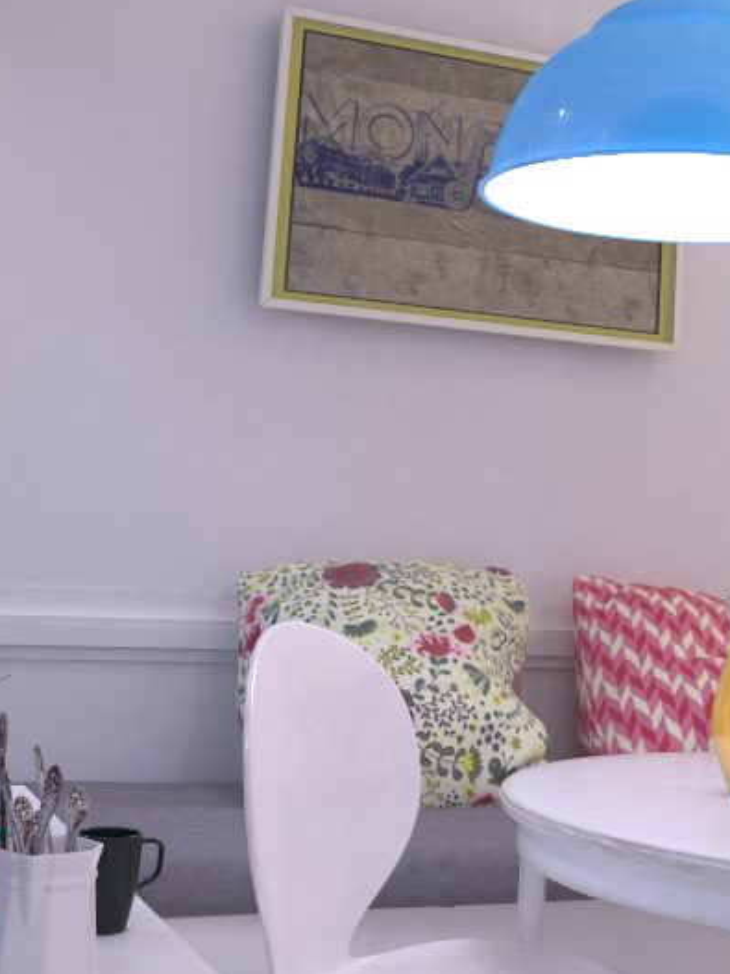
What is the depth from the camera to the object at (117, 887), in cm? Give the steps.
Edge pixels: (118, 826), (118, 933)
True size parallel to the image plane ≈ 8.8 cm
Apparent size = 933 - 826 = 107 px
Focal length ≈ 1640 px
Depth = focal length * true size / apparent size = 1640 * 8.8 / 107 = 134.9 cm
